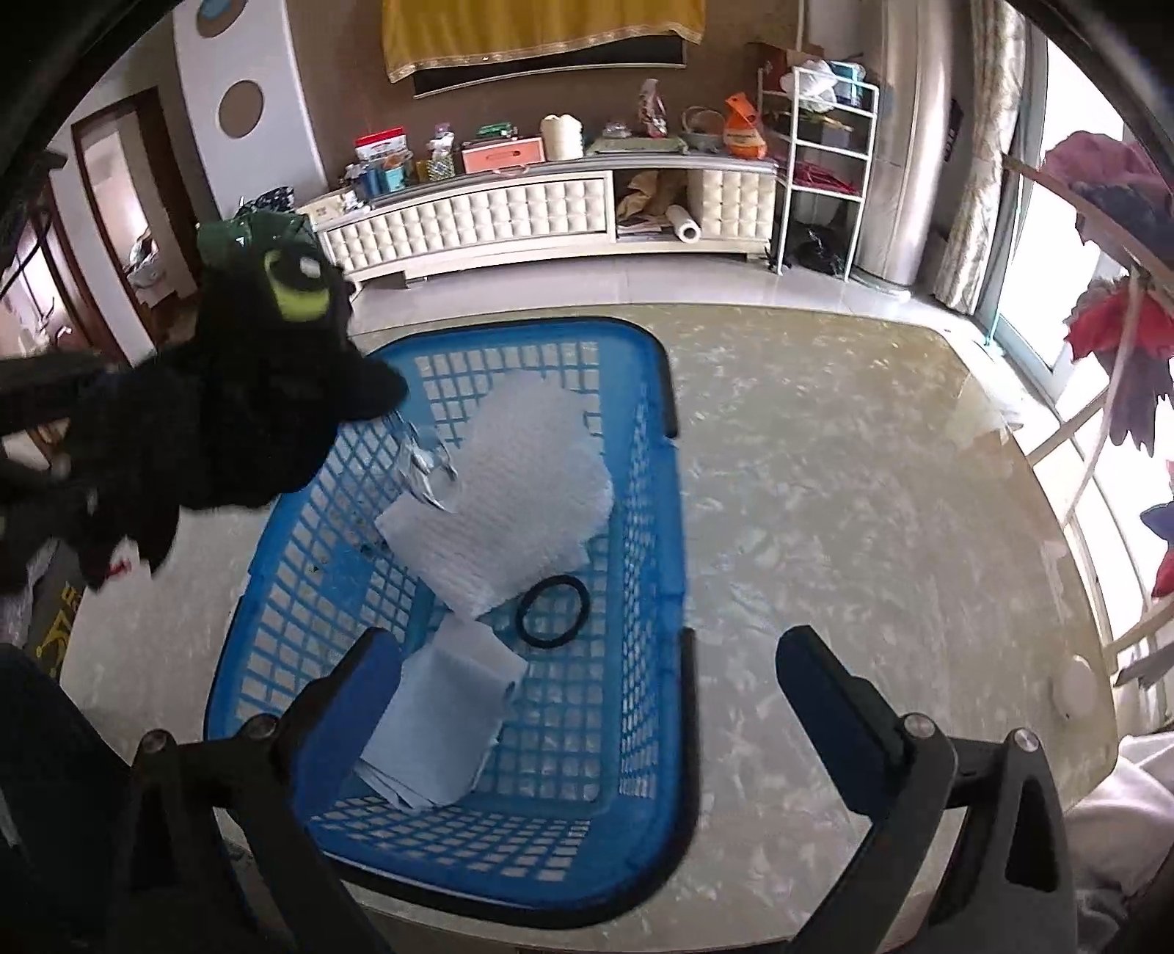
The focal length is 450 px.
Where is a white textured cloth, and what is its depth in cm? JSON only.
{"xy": [532, 494], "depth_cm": 23.7}
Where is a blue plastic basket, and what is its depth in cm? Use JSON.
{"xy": [580, 816], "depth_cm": 19.6}
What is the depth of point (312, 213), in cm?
117.7
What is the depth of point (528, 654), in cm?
25.9
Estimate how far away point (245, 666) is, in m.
0.134
